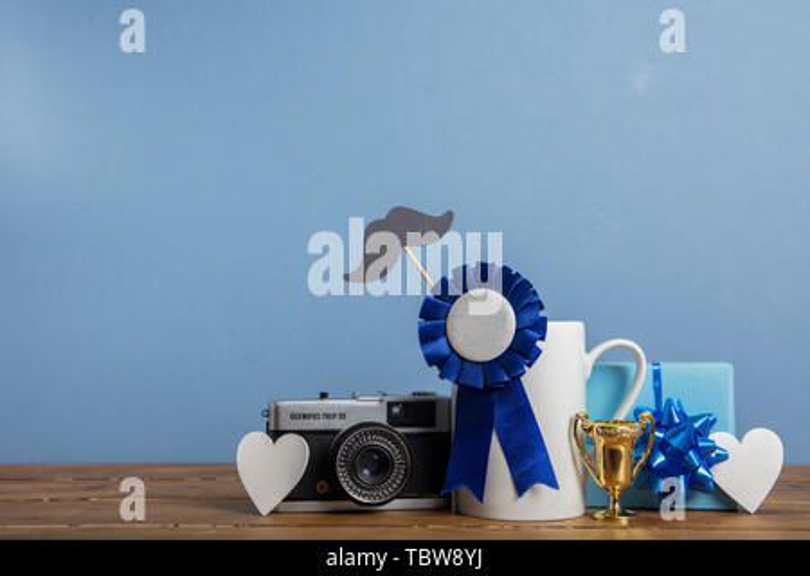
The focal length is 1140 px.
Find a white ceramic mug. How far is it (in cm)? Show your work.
Pixel: (555, 427)
Opposite edges: (510, 519), (584, 324)
Size in pixels = √((584 − 510)² + (519 − 324)²) = 209 px
Real size ≈ 12.4 cm
Depth = focal length × real size / size in pixels = 1140 × 12.4 / 209 = 67.6 cm
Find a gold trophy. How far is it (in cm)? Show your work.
Pixel: (614, 456)
Opposite edges: (612, 420), (616, 522)
Size in pixels = √((616 − 612)² + (522 − 420)²) = 102 px
Real size ≈ 6.1 cm
Depth = focal length × real size / size in pixels = 1140 × 6.1 / 102 = 68.2 cm
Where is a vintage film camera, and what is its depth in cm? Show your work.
Pixel: (368, 450)
Opposite edges: (270, 436), (449, 452)
Size in pixels = √((449 − 270)² + (452 − 436)²) = 180 px
Real size ≈ 11.0 cm
Depth = focal length × real size / size in pixels = 1140 × 11.0 / 180 = 69.7 cm
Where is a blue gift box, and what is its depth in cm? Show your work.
Pixel: (674, 386)
Opposite edges: (623, 504), (690, 362)
Size in pixels = √((690 − 623)² + (504 − 362)²) = 157 px
Real size ≈ 9.8 cm
Depth = focal length × real size / size in pixels = 1140 × 9.8 / 157 = 71.2 cm
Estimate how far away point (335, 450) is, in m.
0.69
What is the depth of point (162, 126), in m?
0.97
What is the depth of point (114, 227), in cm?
97.0
